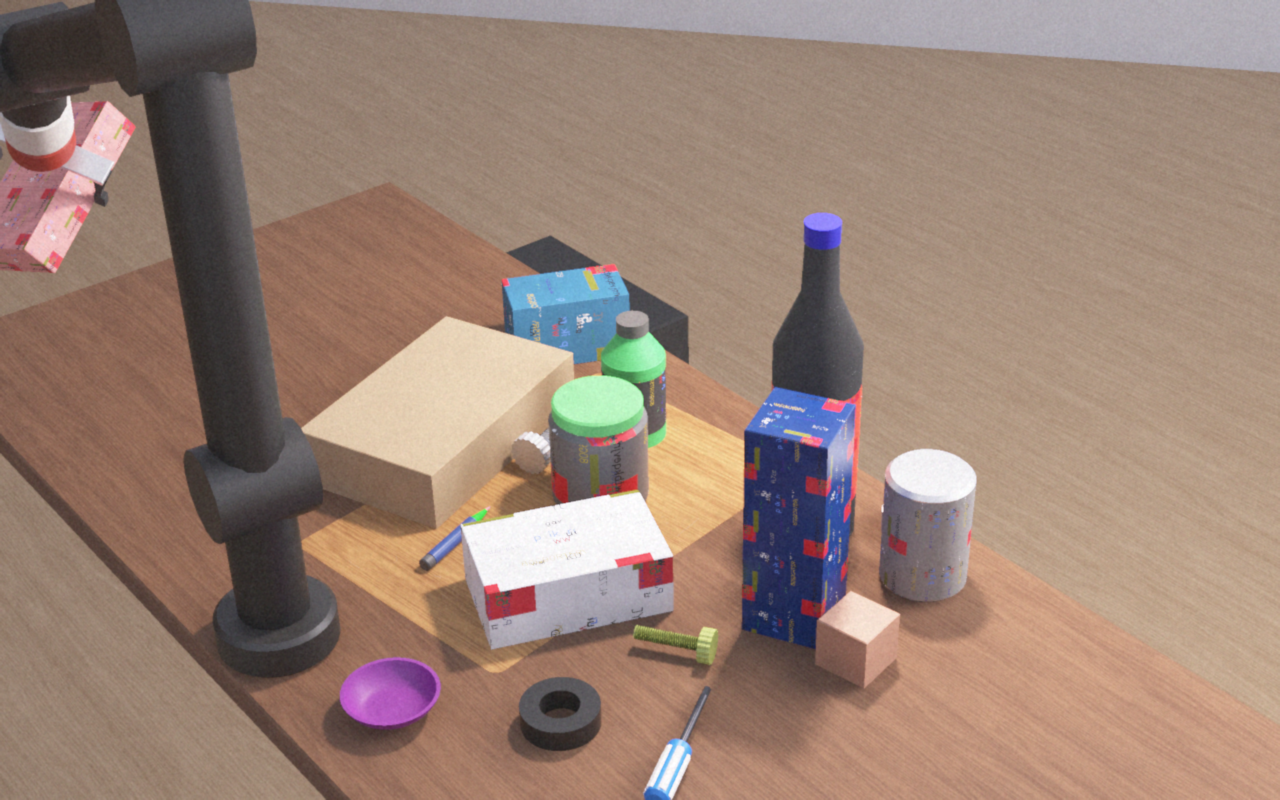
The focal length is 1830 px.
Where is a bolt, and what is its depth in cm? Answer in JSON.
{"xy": [680, 640], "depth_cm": 147.6}
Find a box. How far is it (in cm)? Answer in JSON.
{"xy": [796, 513], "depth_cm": 142.5}
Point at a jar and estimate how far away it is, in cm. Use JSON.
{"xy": [598, 440], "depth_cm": 159.1}
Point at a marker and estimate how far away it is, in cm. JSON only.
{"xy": [448, 543], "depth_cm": 160.0}
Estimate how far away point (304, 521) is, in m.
1.65
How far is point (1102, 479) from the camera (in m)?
3.28
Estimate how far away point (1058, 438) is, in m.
3.40
